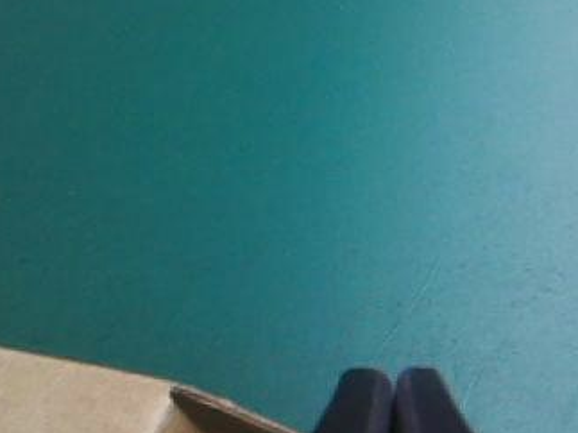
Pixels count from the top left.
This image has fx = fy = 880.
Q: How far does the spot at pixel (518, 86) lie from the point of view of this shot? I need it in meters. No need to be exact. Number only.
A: 0.46
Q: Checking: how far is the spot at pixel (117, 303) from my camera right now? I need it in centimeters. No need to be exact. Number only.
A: 45
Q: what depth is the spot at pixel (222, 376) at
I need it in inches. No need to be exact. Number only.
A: 17
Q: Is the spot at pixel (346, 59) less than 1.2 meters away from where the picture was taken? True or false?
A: True
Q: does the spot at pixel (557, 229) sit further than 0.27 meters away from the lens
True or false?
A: True
